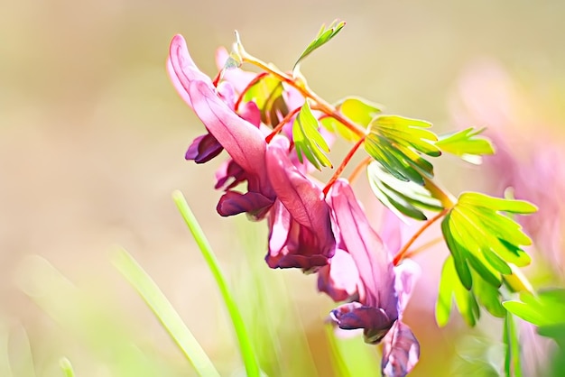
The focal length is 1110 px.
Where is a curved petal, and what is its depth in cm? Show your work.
Position in the image: (364, 250)
Opposite edges: (337, 181), (393, 320)
Size in the image = √((393 − 337)² + (320 − 181)²) = 150 px
True size ≈ 1.6 cm
Distance from the camera = focal length × true size / size in the image = 1110 × 1.6 / 150 = 11.8 cm
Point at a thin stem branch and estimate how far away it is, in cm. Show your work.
Position in the image: (304, 93)
Opposite edges: (240, 51), (365, 133)
Size in the image = √((365 − 240)² + (133 − 51)²) = 149 px
True size ≈ 1.6 cm
Distance from the camera = focal length × true size / size in the image = 1110 × 1.6 / 149 = 11.9 cm
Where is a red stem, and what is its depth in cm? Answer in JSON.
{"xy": [343, 165], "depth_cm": 11.4}
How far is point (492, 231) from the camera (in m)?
0.116
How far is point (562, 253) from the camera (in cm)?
13.4
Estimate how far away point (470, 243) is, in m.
0.116
